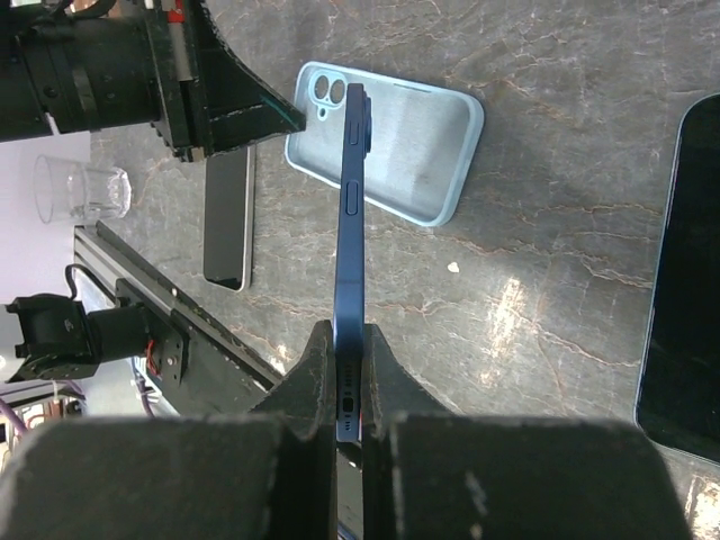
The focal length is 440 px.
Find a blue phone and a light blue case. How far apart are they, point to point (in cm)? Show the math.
Blue phone: pixel (349, 314), depth: about 10.8 cm
Light blue case: pixel (425, 126), depth: about 26.2 cm
Difference across the image: about 10.6 cm
Depth difference = 26.2 - 10.8 = 15.4 cm
Total distance = sqrt(difference across the image^2 + depth difference^2) = sqrt(10.6^2 + 15.4^2) = 18.7 cm
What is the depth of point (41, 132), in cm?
22.9
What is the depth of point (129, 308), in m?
0.531
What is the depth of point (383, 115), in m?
0.283
